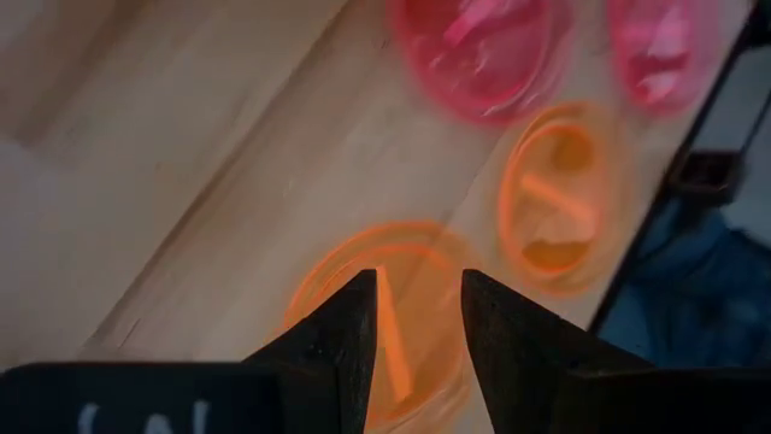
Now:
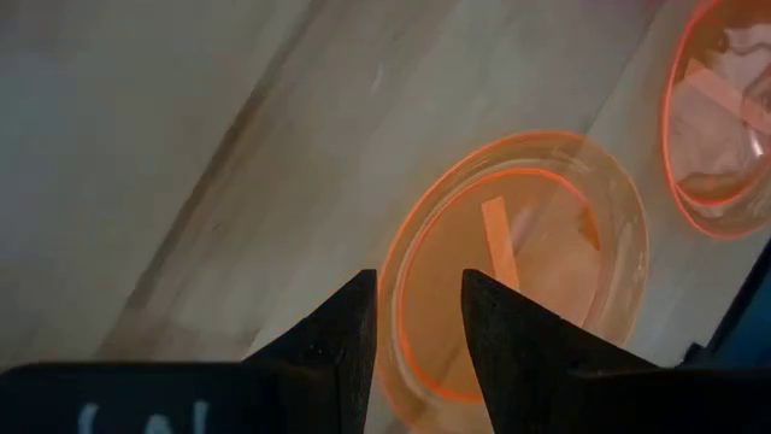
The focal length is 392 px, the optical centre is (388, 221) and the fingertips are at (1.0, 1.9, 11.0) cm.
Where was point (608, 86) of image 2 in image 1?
[463, 190]
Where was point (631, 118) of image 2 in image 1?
[482, 212]
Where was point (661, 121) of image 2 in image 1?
[506, 213]
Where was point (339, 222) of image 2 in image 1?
[261, 277]
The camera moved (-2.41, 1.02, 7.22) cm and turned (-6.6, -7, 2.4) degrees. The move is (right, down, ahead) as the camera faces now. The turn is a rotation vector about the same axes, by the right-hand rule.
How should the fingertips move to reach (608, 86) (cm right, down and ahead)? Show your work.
In image 1: (463, 190)
Lens distortion: small
Without the rotation = (463, 190) rotated by (6.6, 7, -2.4) degrees = (513, 138)
Shift in x = 513 − 608 = -95 px
Pixels from centre = 513 − 388 = 125 px
Depth = (focal length × move right − pixels from centre × move ahead) / shift = (392 × (-2.41) − 125 × 7.22) / (-95) = (-944.72 − 902.5) / (-95) = -1847.22 / (-95) = 19.4 cm
Right of the camera ≈ 11.0 cm
Down from the camera ≈ -6.8 cm
From the fingertips = (right, down, depth) − fingertips = (11.0, -6.8, 19.4) − (1.0, 1.9, 11.0) = (10.0, -8.7, 8.4) cm
If I closed now, would that point be between the fingertips? no
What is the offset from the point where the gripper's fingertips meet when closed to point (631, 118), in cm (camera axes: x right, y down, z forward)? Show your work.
In image 1: (482, 212)
Lens distortion: small
Without the rotation = (482, 212) rotated by (6.6, 7, -2.4) degrees = (534, 160)
Shift in x = 534 − 631 = -97 px
Pixels from centre = 534 − 388 = 146 px
Depth = (focal length × move right − pixels from centre × move ahead) / shift = (392 × (-2.41) − 146 × 7.22) / (-97) = (-944.72 − 1054.12) / (-97) = -1998.84 / (-97) = 20.6 cm
Right of the camera ≈ 13.0 cm
Down from the camera ≈ -5.5 cm
From the fingertips = (right, down, depth) − fingertips = (13.0, -5.5, 20.6) − (1.0, 1.9, 11.0) = (12.0, -7.4, 9.6) cm
If I closed now, would that point be between the fingertips? no
